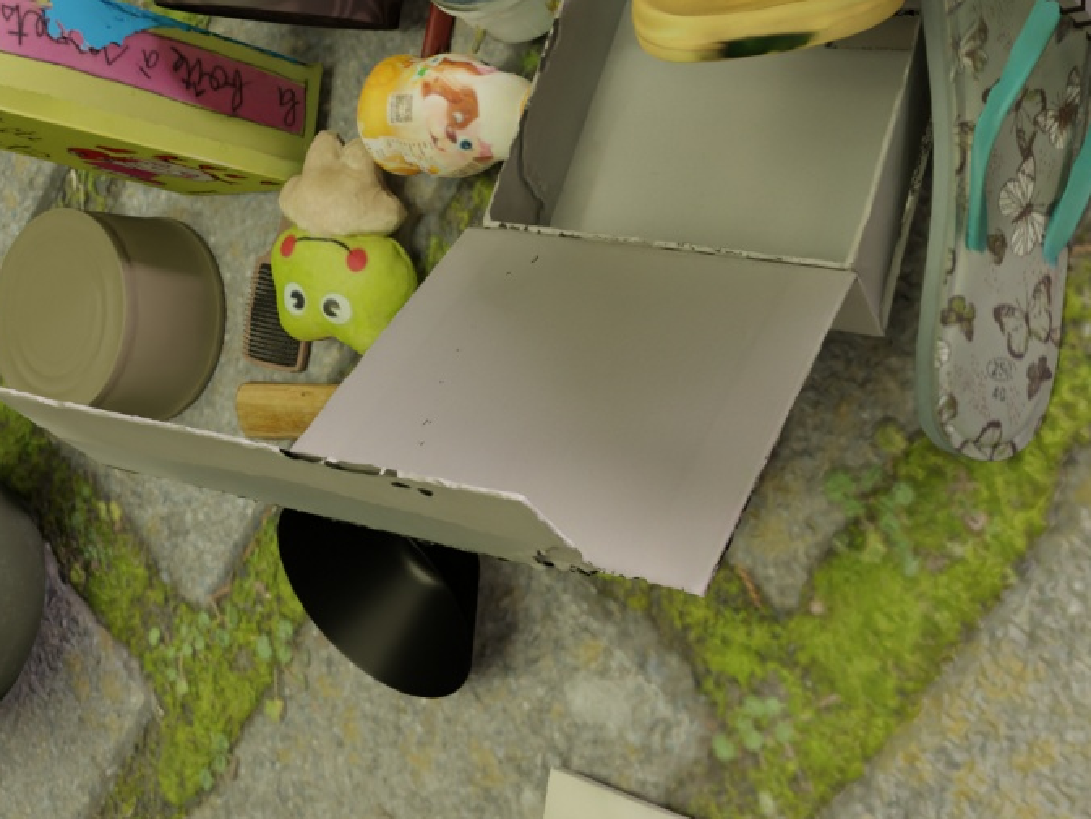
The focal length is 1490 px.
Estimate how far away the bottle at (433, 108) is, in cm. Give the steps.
Edges: (356, 115), (522, 115)
Real size ~ 8.3 cm
Apparent size = 522 - 356 = 166 px
Depth = focal length * real size / apparent size = 1490 * 8.3 / 166 = 74.5 cm
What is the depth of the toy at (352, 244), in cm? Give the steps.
Edges: (355, 140), (355, 353)
Real size ~ 11.4 cm
Apparent size = 353 - 140 = 213 px
Depth = focal length * real size / apparent size = 1490 * 11.4 / 213 = 79.7 cm
